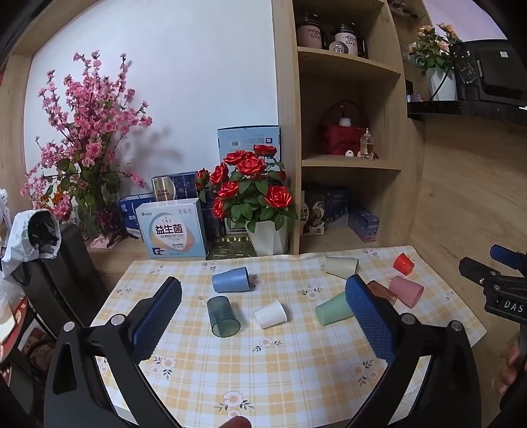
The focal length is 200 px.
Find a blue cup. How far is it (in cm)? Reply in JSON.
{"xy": [230, 280], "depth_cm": 55.4}
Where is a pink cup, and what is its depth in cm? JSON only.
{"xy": [406, 291], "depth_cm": 44.5}
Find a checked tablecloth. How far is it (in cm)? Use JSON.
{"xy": [263, 372], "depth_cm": 33.8}
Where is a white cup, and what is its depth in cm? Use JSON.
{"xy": [270, 314], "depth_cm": 44.0}
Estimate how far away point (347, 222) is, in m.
1.00
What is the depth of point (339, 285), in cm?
58.0
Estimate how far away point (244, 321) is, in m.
0.47
